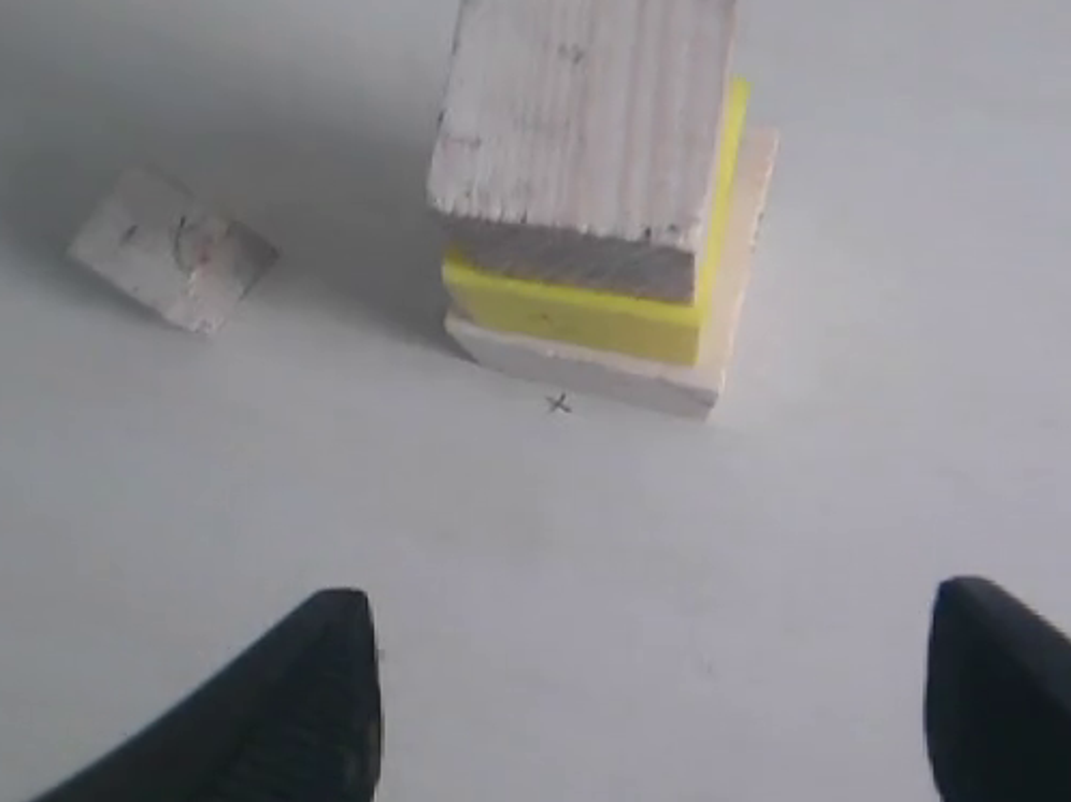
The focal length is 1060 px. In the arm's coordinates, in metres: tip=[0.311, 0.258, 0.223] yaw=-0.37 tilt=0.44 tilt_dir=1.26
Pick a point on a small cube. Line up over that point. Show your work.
Small cube: pixel (153, 241)
Going straight down, the gripper lands at: (647, 522)
Error right in the picture ≈ -0.164 m
Error up in the picture ≈ 0.090 m
Picture right, in the arm's axes = (cos(yaw), sin(yaw)) = (cos(-0.37), sin(-0.37)) = (0.932, -0.362)
Picture up, in the arm's axes = (-sin(yaw), cos(yaw)) = (0.362, 0.932)
Move = error right * picture right + error up * picture up = -0.164 * (0.932, -0.362) + 0.090 * (0.362, 0.932) = (-0.120, 0.143) m
Target = tip + move = (0.311, 0.258) + (-0.120, 0.143) = (0.191, 0.401) m
Distance to move = sqrt((-0.120)^2 + 0.143^2) = 0.187 m
Lined up to begin with (within 0.02 m)? 0.187 >= 0.02, so no
